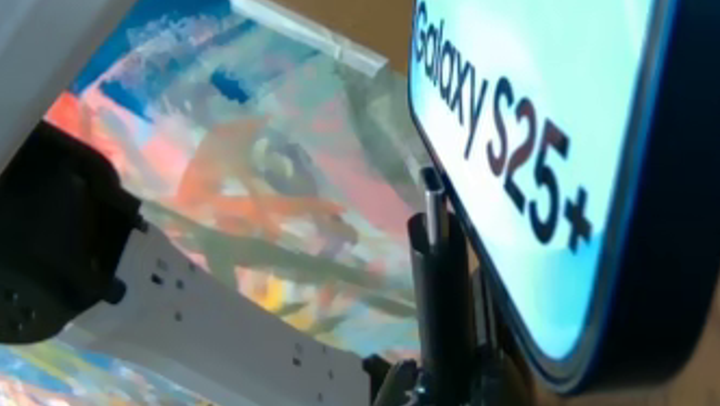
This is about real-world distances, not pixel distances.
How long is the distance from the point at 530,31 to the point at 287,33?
915 mm

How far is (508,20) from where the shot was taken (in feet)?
0.195

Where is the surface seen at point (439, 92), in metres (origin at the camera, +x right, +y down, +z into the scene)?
(0.010, -0.013, 0.084)

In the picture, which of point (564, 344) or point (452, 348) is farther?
point (452, 348)

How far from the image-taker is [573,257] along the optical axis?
4.5cm

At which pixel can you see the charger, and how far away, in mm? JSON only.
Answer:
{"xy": [432, 278], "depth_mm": 90}

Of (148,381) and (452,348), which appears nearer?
(452,348)

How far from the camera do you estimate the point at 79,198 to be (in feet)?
1.227

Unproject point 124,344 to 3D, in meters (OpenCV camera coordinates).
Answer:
(-0.123, 0.074, 0.393)

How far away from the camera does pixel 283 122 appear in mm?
1047

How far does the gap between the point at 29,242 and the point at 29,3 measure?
137 millimetres

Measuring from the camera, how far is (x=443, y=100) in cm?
8.3

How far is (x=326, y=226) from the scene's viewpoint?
3.912 ft

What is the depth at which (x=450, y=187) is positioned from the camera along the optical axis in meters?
0.079

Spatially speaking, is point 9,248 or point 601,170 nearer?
point 601,170

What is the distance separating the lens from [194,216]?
46.86 inches

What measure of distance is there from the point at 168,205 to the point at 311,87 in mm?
337

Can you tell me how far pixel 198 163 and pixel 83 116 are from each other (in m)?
0.175
